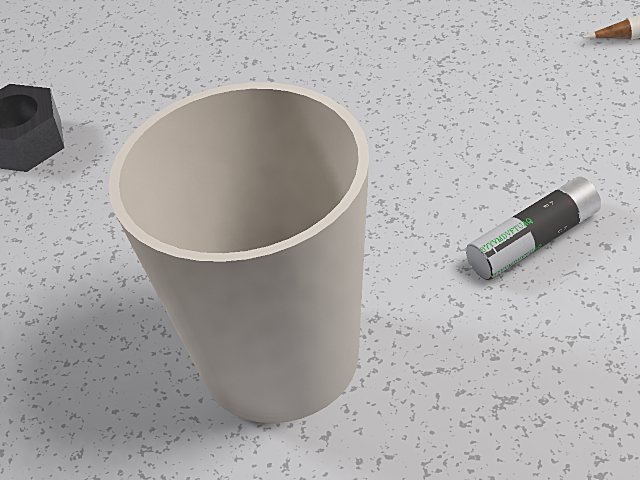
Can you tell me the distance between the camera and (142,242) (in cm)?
34.6

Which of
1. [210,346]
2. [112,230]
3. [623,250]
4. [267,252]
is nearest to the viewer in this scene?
[267,252]

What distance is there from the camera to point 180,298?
360 millimetres

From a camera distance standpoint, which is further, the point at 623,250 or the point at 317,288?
the point at 623,250

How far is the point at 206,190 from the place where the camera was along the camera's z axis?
0.40 meters

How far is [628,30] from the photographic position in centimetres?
51.5

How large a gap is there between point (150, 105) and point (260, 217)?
130mm

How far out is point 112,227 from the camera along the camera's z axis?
0.48 meters

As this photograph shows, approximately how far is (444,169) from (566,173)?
0.147 ft

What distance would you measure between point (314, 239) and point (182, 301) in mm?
46

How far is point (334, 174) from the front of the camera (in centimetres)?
39.1

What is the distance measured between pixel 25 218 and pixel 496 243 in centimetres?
18.1

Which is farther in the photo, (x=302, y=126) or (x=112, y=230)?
(x=112, y=230)

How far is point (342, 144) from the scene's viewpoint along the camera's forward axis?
1.241ft

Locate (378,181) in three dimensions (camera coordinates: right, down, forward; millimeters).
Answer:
(22, -22, 479)

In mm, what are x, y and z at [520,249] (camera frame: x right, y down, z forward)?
(68, 3, 433)

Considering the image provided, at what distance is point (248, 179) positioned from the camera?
40.7cm
